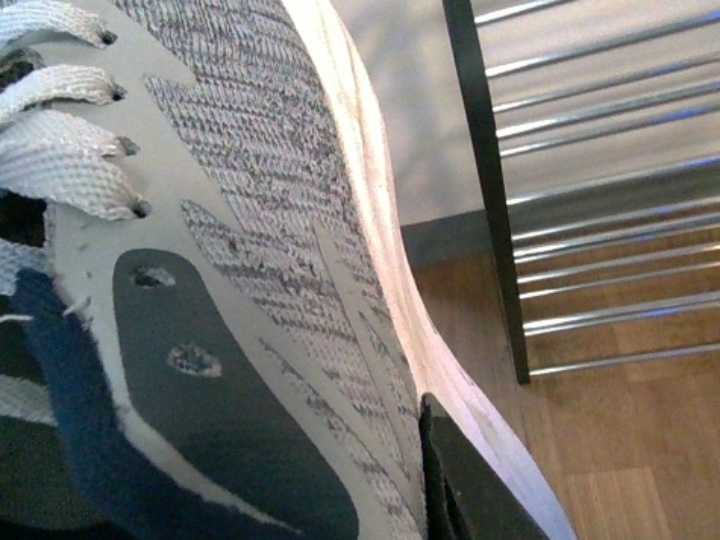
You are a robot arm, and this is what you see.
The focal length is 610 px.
1. Is the grey knit sneaker near (255, 141) more than 20 cm from where the picture was taken? Return JSON.
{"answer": false}
2. Would you say point (161, 480) sits under 10 cm away from the camera? Return JSON.
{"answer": true}
3. Point (667, 393) — depth (centimeters)? Round it. Return JSON.
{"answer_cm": 73}
4. What's the depth of point (322, 257) in this frame (centimeters)? Round it. Return JSON.
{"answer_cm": 9}
5. i need the depth for point (573, 396)
Use centimeters. Round it. Return JSON.
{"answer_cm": 75}
6. Guess how far point (484, 466) is from the lens. Use centimeters. Round it. Return JSON.
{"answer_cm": 8}
7. From the camera, how far is point (106, 276) (centimeters)? Round it. Return JSON.
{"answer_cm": 7}
